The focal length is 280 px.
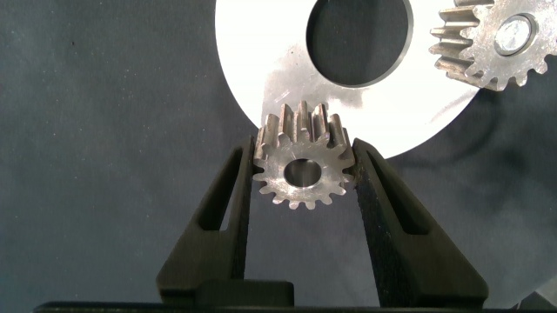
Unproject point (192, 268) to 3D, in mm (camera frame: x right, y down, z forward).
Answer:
(-20, 27, 67)

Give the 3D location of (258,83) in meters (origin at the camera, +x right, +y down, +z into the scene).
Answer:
(-0.010, -0.038, 0.149)

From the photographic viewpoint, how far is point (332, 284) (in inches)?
8.65

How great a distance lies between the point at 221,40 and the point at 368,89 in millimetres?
80

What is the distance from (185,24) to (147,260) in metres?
0.17

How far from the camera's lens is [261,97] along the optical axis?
0.15 meters

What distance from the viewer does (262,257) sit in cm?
21.0

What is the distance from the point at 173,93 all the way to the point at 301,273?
0.516ft

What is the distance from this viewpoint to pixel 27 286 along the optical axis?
0.23 m

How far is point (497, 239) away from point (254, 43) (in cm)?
21.0

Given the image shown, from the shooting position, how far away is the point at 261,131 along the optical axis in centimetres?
12.2

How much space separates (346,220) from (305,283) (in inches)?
2.60

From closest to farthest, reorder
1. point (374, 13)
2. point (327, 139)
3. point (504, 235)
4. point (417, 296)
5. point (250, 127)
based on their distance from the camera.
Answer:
1. point (417, 296)
2. point (327, 139)
3. point (374, 13)
4. point (250, 127)
5. point (504, 235)

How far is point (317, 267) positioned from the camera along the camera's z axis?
0.21 meters

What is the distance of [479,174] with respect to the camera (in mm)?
177

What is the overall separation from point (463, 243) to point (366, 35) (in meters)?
0.16

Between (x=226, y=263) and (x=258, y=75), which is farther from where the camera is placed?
(x=258, y=75)

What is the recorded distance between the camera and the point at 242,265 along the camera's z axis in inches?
3.25

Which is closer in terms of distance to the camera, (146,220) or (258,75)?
(258,75)

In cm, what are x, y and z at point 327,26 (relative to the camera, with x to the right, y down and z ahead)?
(2.5, -6.5, 14.0)

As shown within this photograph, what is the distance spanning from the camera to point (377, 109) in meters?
0.15

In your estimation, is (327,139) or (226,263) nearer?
(226,263)

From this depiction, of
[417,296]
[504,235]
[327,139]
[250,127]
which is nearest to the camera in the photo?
[417,296]
